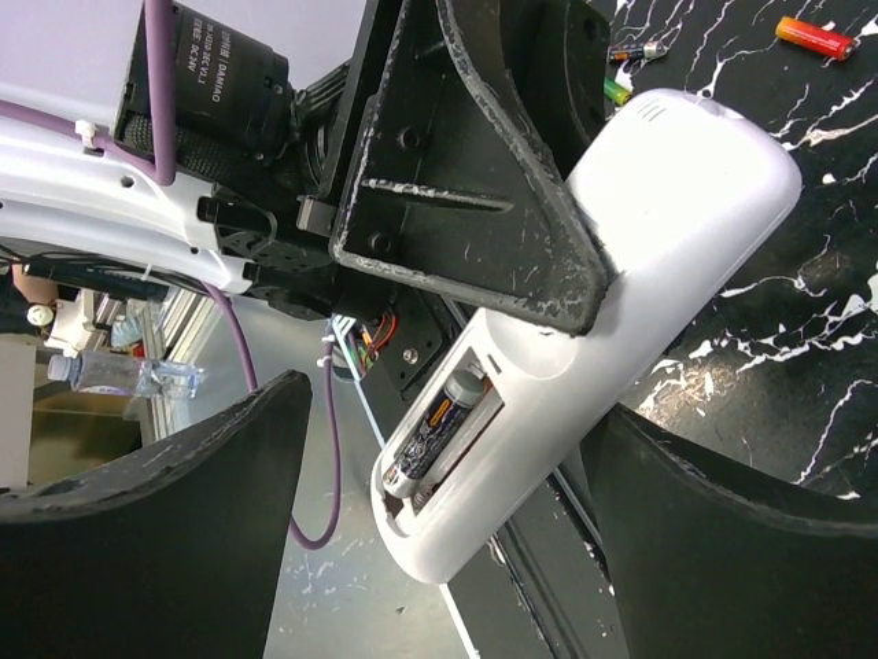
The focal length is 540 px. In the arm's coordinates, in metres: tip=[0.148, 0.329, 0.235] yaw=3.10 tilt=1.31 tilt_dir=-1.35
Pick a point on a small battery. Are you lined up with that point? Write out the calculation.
Small battery: pixel (461, 391)
Where the gripper would land, going straight down: (438, 405)
Gap right in the picture ≈ 0.014 m
Gap up in the picture ≈ 0.001 m
Picture right, in the arm's axes = (cos(yaw), sin(yaw)) = (cos(3.10), sin(3.10)) = (-0.999, 0.042)
Picture up, in the arm's axes = (-sin(yaw), cos(yaw)) = (-0.042, -0.999)
Move = gap right × picture right + gap up × picture up = 0.014 × (-0.999, 0.042) + 0.001 × (-0.042, -0.999) = (-0.014, 0.000) m
Target = tip + move = (0.148, 0.329) + (-0.014, 0.000) = (0.134, 0.329) m
Distance to move = √((-0.014)² + 0.000²) = 0.014 m
Lined up (within 0.02 m)? 0.014 < 0.02, so yes
